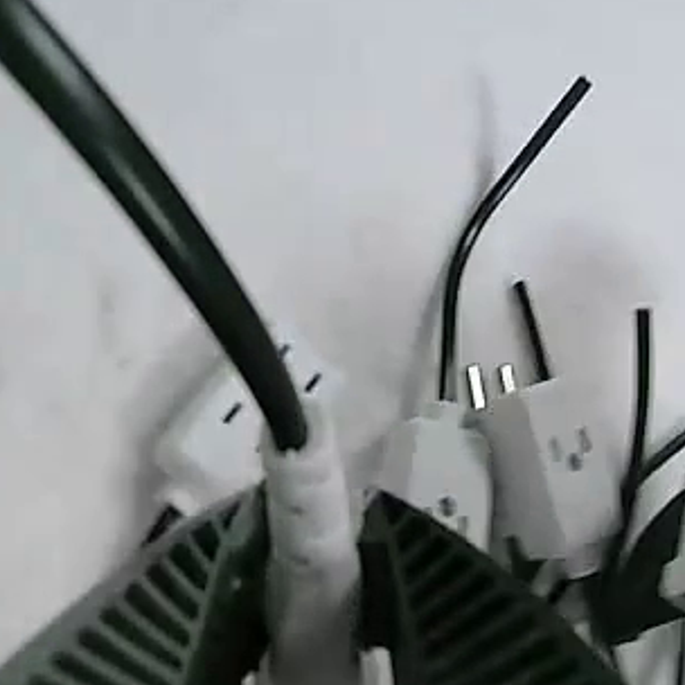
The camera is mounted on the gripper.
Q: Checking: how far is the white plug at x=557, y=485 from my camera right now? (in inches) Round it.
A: Around 11 inches.
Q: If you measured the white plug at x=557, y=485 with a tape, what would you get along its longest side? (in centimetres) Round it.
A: Around 5 centimetres.
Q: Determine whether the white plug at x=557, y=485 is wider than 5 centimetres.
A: No.
